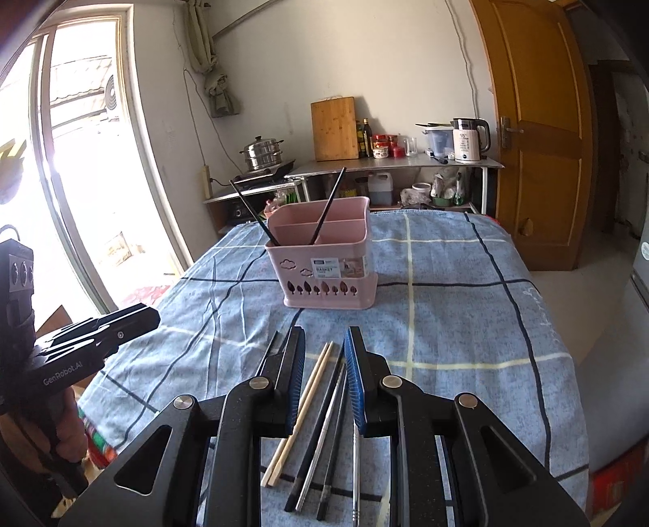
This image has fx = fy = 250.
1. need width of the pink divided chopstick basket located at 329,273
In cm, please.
Approximately 14.4 cm.
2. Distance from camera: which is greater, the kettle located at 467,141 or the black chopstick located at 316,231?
The kettle.
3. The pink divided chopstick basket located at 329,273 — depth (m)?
Approximately 0.351 m.
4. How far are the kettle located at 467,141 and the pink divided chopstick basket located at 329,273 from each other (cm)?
Approximately 113.7 cm.
